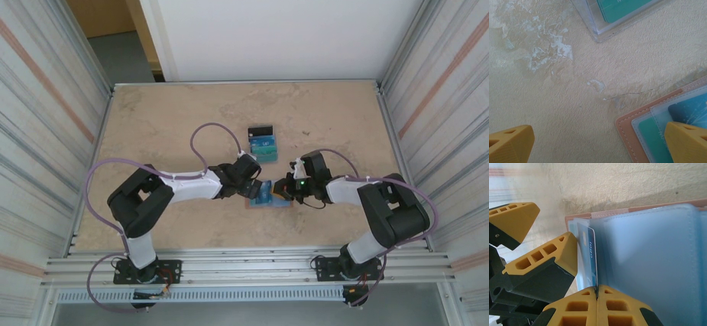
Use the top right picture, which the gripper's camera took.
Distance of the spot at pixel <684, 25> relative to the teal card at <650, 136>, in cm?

9.4 cm

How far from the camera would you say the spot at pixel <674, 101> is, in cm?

9.9 cm

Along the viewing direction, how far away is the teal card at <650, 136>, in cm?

9.8 cm

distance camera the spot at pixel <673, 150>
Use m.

0.085 m

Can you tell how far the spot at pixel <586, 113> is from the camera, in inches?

4.3 in

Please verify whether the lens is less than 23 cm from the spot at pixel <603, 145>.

yep

